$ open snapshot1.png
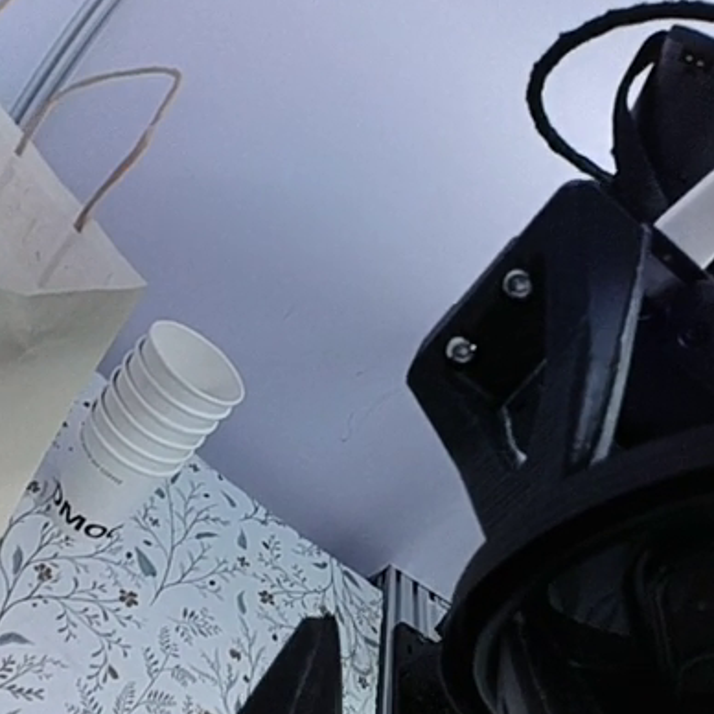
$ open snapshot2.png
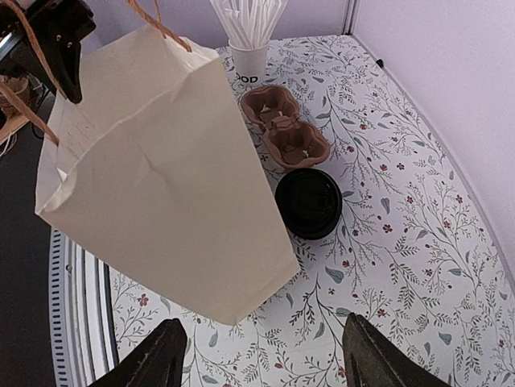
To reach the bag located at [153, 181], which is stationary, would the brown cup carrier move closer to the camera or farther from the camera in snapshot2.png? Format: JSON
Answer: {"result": "closer"}
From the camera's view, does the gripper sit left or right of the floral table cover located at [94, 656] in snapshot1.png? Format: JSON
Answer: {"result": "right"}
